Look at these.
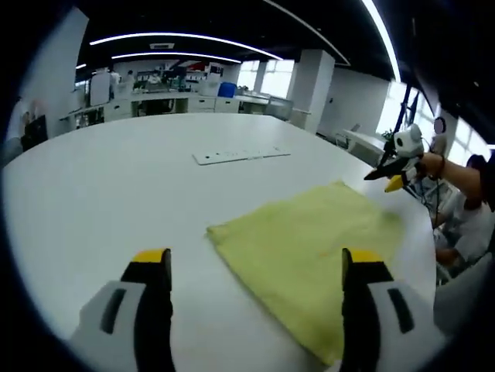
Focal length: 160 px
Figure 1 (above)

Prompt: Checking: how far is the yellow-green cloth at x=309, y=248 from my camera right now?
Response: approx. 0.205m

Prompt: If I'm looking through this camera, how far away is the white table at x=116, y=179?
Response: approx. 0.238m

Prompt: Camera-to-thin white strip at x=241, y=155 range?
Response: approx. 0.426m

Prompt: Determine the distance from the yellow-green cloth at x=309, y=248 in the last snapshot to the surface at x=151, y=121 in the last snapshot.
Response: approx. 0.764m

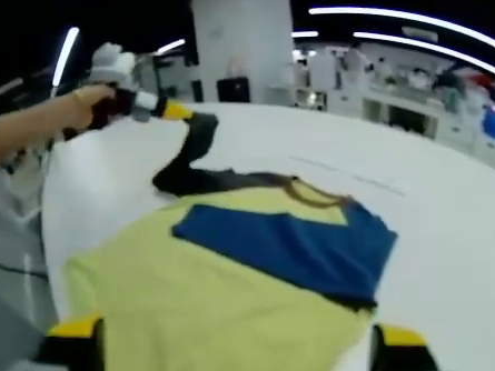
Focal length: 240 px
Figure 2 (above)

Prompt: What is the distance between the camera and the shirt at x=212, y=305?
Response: approx. 0.222m

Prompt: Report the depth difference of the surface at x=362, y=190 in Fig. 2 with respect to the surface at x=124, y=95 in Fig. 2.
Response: approx. 0.123m

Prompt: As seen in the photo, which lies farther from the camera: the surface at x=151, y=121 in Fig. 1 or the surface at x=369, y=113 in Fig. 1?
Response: the surface at x=369, y=113 in Fig. 1

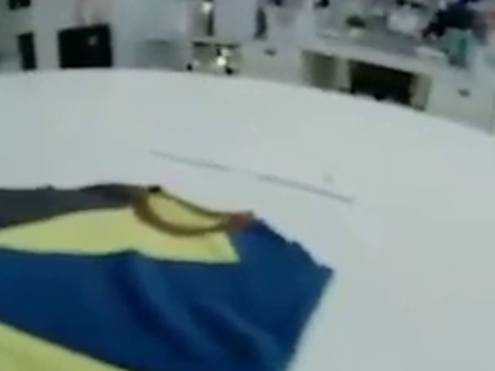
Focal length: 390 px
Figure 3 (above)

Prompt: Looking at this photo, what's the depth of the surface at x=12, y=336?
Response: approx. 0.239m

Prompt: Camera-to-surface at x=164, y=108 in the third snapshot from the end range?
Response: approx. 2.581m

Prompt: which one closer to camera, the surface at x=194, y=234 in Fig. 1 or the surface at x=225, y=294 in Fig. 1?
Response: the surface at x=225, y=294 in Fig. 1

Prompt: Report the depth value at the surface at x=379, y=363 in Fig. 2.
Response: approx. 0.061m

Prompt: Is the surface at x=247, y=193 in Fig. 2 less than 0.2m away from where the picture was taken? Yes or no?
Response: no

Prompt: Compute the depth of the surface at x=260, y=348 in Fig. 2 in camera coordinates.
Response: approx. 0.176m

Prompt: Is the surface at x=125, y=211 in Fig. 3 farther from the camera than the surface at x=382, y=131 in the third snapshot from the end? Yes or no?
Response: no

